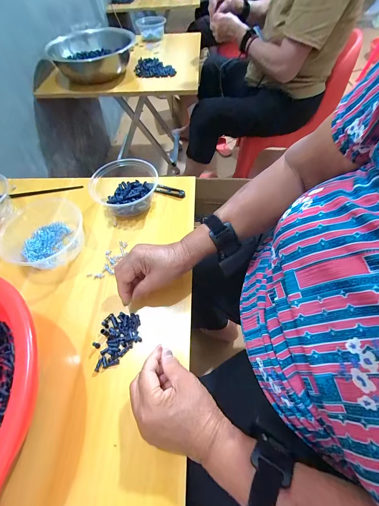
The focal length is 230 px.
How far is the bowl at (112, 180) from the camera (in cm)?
47.4
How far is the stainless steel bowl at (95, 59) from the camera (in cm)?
79.9
